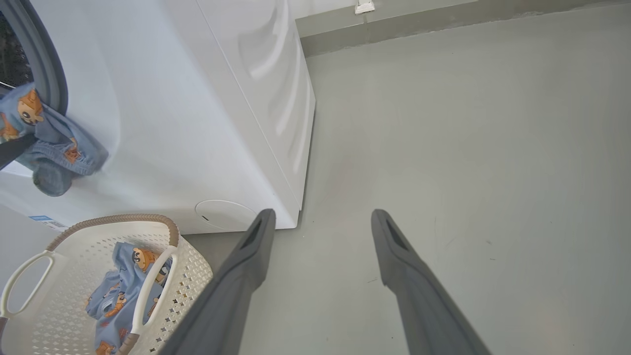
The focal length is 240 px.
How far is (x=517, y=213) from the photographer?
1.264 feet

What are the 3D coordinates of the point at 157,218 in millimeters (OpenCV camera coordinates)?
(-247, 65, 382)

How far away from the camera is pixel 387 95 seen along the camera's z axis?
66.0 centimetres

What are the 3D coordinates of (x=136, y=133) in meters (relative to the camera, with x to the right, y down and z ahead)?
(-0.205, -0.050, 0.278)

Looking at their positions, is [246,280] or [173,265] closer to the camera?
[246,280]

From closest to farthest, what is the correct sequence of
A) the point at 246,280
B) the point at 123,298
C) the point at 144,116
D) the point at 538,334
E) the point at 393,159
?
the point at 246,280
the point at 144,116
the point at 538,334
the point at 123,298
the point at 393,159

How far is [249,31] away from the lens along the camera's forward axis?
313mm

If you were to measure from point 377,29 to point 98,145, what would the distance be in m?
0.852

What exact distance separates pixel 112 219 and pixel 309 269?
1.142 feet

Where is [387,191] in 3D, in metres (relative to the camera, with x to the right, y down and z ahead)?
(0.142, 0.028, 0.473)

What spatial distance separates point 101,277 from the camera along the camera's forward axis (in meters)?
0.472

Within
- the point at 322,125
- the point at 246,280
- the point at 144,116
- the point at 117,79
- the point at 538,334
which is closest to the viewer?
the point at 246,280

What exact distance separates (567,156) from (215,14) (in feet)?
1.968

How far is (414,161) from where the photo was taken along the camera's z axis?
1.646 ft

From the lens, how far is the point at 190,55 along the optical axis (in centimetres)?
20.5

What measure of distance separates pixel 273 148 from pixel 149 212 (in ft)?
0.869

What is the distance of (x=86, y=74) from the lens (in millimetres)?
238

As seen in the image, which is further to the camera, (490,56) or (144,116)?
(490,56)

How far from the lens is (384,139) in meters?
0.561

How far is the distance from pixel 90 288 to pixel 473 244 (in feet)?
2.260

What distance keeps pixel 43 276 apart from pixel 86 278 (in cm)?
6.9

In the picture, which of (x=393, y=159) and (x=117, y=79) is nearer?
(x=117, y=79)

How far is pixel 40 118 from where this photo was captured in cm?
27.1
